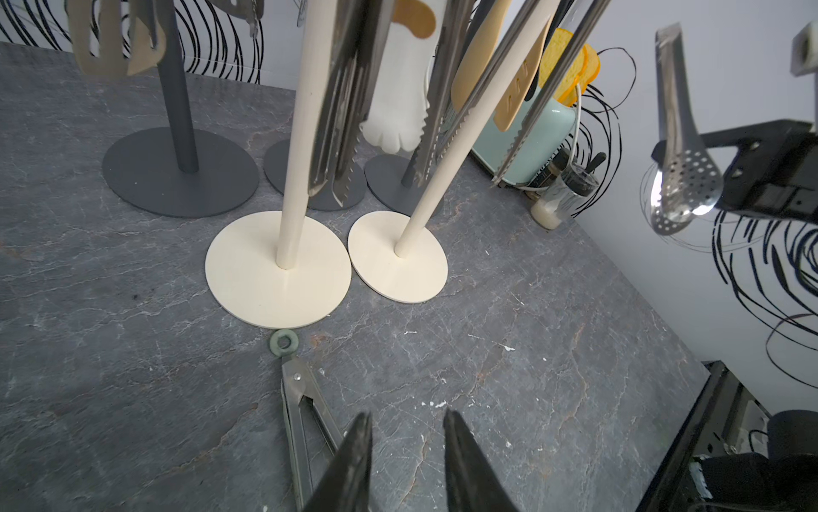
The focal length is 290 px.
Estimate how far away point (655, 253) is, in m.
0.60
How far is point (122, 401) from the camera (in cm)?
19.6
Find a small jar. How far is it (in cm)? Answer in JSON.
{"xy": [575, 185], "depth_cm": 51.3}
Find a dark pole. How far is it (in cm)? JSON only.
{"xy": [171, 66], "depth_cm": 24.5}
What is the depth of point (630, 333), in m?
0.48
